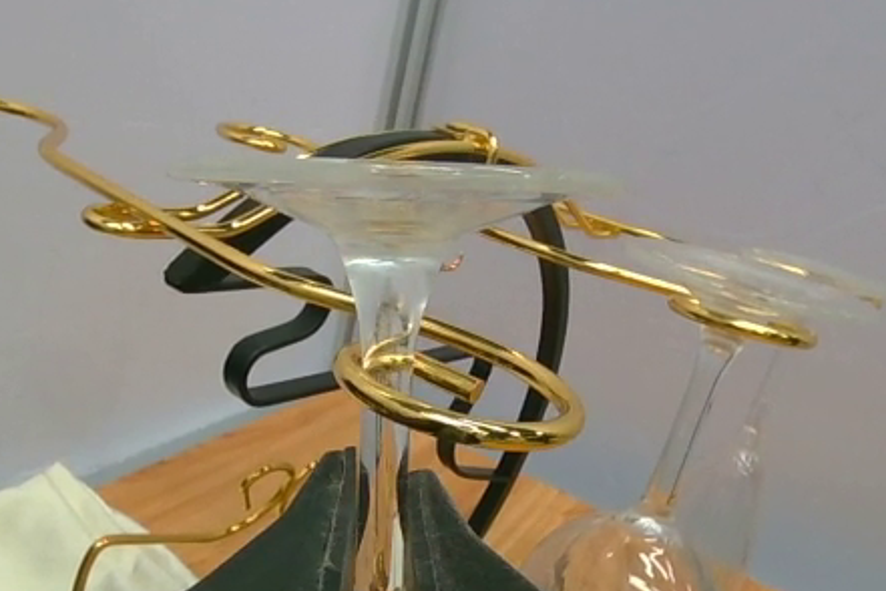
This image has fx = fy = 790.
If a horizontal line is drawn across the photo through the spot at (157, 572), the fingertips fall above it.
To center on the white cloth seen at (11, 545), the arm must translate left.
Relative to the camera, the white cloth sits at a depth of 17 inches.
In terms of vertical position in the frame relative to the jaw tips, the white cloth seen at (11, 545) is further down.
